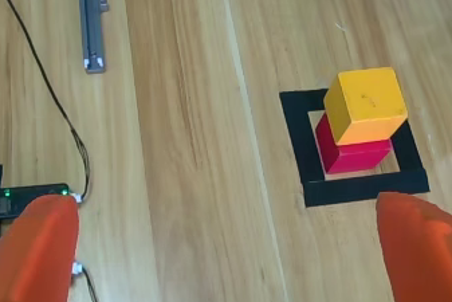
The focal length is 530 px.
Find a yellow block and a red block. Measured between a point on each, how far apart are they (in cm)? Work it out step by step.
Yellow block: at (364, 104), depth ≈ 35.0 cm
Red block: at (340, 159), depth ≈ 39.0 cm
Offset across the image ≈ 3.5 cm
Depth offset = 39.0 − 35.0 = 4.0 cm
Total distance = √(offset across the image² + depth offset²) = √(3.5² + 4.0²) = 5.3 cm
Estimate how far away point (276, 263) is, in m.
0.390
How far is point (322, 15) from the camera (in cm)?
47.1
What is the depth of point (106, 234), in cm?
39.2
